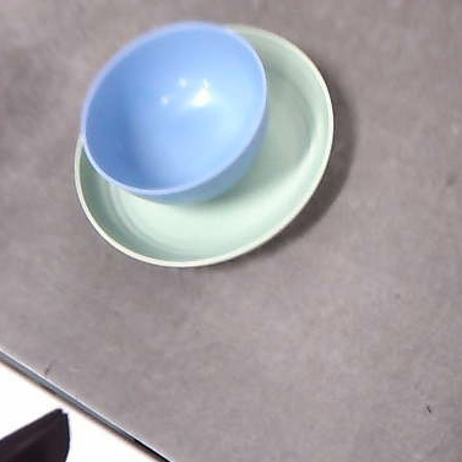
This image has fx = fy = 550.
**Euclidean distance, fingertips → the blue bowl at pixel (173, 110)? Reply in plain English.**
The straight-line distance between the gripper tips and the blue bowl is 14.2 inches.

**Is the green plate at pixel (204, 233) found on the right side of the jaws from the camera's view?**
no

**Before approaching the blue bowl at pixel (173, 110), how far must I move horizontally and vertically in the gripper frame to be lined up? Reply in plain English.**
The alignment correction needed for the blue bowl at pixel (173, 110) in gripper coordinates is 3.0 inches to the left and 1.9 inches up.

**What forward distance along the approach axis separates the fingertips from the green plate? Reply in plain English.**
The green plate lies ahead of the gripper tips, along the gripper axis, by 11.4 inches.

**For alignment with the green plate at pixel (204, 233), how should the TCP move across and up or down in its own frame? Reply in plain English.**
To line the gripper up with the green plate at pixel (204, 233) in its own frame, it should move 2.0 inches to the left and 1.3 inches down.

